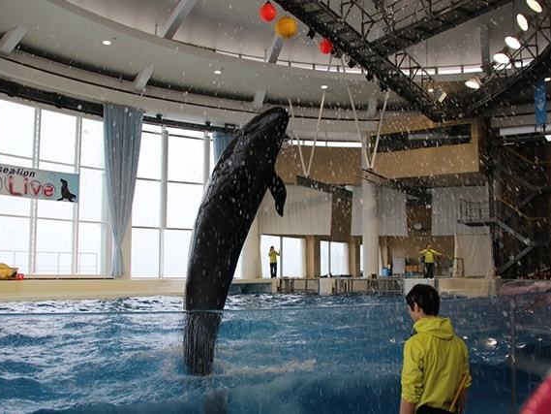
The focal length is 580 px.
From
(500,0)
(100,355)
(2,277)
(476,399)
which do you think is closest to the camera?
(100,355)

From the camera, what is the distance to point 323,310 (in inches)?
180

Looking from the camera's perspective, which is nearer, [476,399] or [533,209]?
[476,399]

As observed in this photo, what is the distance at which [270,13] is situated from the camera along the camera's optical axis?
42.9 feet

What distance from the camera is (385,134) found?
24.9 metres

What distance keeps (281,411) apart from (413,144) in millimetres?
21350

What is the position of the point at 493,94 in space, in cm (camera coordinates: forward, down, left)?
(1869, -365, -708)

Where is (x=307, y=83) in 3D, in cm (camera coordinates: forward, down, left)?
(2193, -466, -121)

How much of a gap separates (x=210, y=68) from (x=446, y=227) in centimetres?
1290

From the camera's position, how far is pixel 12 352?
13.3 ft

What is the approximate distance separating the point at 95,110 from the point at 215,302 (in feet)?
58.7

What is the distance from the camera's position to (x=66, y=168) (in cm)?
2110

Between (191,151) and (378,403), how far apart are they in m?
21.6

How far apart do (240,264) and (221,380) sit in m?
21.0

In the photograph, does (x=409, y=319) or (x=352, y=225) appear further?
(x=352, y=225)

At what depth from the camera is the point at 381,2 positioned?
1409cm

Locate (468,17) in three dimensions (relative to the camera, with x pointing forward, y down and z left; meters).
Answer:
(13.42, -4.40, -4.49)

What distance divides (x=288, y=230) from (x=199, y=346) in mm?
22472

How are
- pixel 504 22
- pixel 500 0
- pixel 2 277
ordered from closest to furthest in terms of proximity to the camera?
pixel 500 0 < pixel 2 277 < pixel 504 22

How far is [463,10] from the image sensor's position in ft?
42.9

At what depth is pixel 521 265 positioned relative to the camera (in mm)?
25637

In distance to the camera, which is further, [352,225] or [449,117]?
[352,225]

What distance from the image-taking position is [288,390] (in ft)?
14.9
